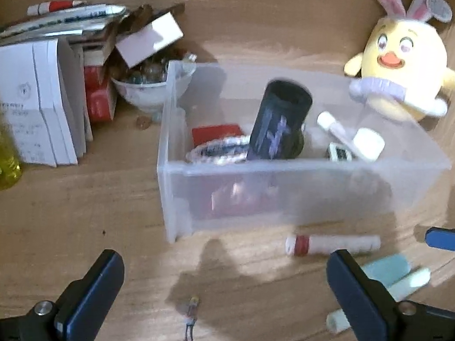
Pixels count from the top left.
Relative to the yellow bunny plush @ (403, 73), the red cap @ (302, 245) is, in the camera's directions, 20 centimetres to the left, 20 centimetres down and 11 centimetres back.
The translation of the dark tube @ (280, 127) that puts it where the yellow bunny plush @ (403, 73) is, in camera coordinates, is 23 centimetres to the right, 12 centimetres up and 16 centimetres forward.
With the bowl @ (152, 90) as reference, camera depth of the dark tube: closer.
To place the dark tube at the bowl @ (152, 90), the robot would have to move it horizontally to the left in the image.
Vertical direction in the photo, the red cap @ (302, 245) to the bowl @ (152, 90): up.
